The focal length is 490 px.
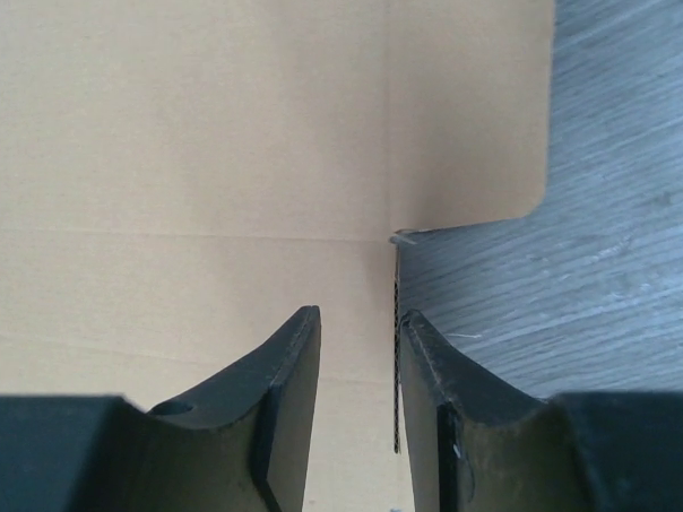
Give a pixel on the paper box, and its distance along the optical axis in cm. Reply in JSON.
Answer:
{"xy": [175, 130], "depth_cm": 21.7}

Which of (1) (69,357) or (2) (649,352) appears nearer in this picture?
(2) (649,352)

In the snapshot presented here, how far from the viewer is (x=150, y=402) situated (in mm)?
252

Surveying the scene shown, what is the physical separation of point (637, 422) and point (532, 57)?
16.0cm

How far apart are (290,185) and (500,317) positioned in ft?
0.324

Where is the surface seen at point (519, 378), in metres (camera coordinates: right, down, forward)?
(0.069, 0.047, 0.184)

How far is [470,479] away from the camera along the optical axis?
0.052m

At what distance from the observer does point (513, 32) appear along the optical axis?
16.4cm

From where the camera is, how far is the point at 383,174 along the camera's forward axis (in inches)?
7.42

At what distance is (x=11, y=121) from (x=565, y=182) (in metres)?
0.258

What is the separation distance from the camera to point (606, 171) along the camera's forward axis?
162 mm

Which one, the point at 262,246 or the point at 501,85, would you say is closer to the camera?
the point at 501,85

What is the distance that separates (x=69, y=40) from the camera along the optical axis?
228mm

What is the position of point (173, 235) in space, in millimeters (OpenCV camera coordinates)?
(-77, -9, 228)

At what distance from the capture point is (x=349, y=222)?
19.7 centimetres

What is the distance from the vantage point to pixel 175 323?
0.237m

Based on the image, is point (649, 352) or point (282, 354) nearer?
point (282, 354)

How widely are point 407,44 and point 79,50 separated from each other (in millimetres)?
152
